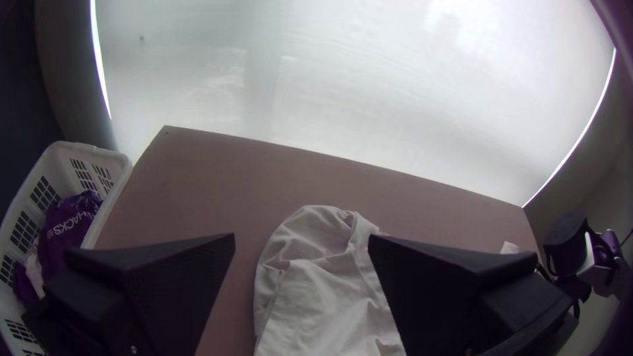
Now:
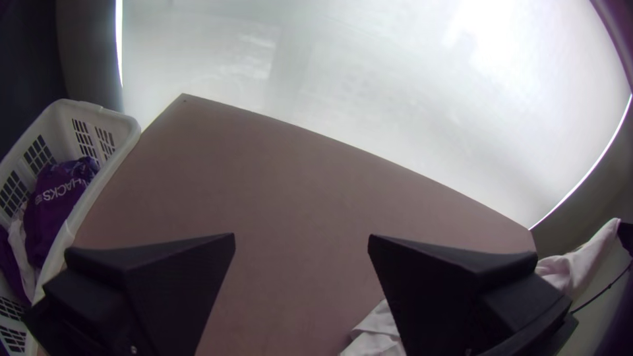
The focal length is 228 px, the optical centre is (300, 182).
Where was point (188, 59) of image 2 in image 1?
[168, 90]
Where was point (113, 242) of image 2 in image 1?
hidden
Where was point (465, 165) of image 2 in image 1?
[445, 155]
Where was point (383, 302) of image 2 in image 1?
[357, 297]
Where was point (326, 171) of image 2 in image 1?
[299, 182]
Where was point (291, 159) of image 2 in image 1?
[266, 175]
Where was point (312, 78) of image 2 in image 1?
[281, 95]
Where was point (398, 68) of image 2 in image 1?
[361, 74]
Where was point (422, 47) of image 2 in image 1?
[382, 48]
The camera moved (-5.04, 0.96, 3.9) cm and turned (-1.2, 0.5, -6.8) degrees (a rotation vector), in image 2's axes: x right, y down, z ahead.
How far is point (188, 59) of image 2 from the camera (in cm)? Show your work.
In image 1: (168, 90)
Lens distortion: too large to triangulate
Estimated depth ~ 46.7 cm
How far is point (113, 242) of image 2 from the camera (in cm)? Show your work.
In image 1: hidden, so can't triangulate
Estimated depth ~ 20.8 cm
